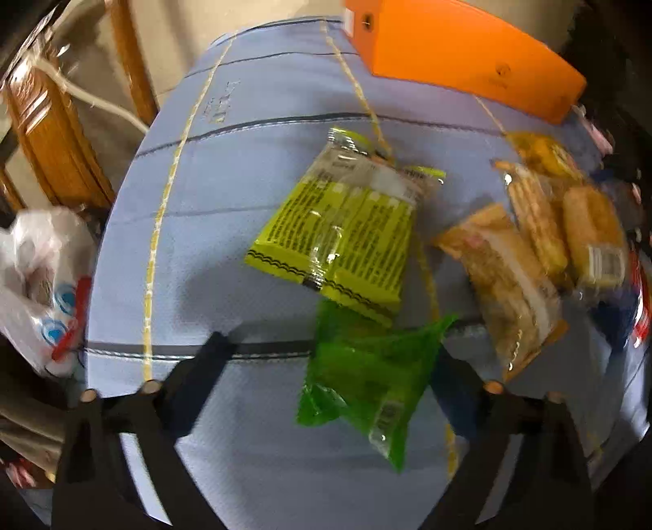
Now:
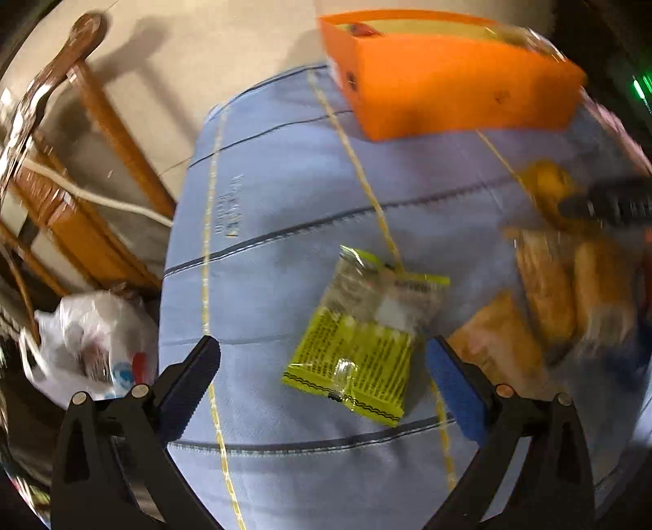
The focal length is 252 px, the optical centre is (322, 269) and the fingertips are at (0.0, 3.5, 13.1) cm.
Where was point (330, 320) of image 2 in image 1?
[316, 188]
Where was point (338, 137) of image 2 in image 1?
[340, 67]
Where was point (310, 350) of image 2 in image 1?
[287, 218]
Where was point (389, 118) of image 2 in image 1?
[395, 58]
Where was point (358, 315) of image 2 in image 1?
[350, 181]
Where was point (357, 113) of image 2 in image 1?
[362, 54]
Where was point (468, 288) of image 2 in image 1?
[461, 195]
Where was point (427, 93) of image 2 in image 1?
[434, 47]
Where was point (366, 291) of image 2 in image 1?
[360, 161]
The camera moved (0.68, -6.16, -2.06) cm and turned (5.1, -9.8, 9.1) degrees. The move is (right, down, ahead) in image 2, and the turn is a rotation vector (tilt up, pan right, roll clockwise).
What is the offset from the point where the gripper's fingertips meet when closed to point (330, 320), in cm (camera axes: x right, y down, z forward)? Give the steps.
Same point in image 1: (316, 188)
Lens distortion: small
With the camera's turn undone = (316, 188) rotated by (-5.1, 9.8, -9.1) degrees = (348, 210)
Shift in y = 210 − 320 = -110 px
Pixels from centre = 210 − 269 = -59 px
Depth = (focal length × move down − pixels from centre × move ahead) / shift = (252 × (-6.16) − (-59) × (-2.06)) / (-110) = (-1552.32 − 121.54) / (-110) = -1673.86 / (-110) = 15.2 cm
Right of the camera = (x − centre x) × depth / focal length = (330 − 322) × 15.2 / 252 = 0.5 cm
Down from the camera = (y − centre y) × depth / focal length = (320 − 269) × 15.2 / 252 = 3.1 cm
From the fingertips = (right, down, depth) − fingertips = (0.5, 3.1, 15.2) − (0.0, 3.5, 13.1) = (0.5, -0.4, 2.1) cm
Between the fingers? no
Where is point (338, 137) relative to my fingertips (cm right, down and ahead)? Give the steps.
Same point in image 1: (340, 67)
Lens distortion: too large to triangulate
Depth ≈ 24.5 cm
Right of the camera ≈ 1.7 cm
Down from the camera ≈ -14.3 cm
From the fingertips = (right, down, depth) − fingertips = (1.7, -14.3, 24.5) − (0.0, 3.5, 13.1) = (1.7, -17.8, 11.4) cm
Between the fingers? no
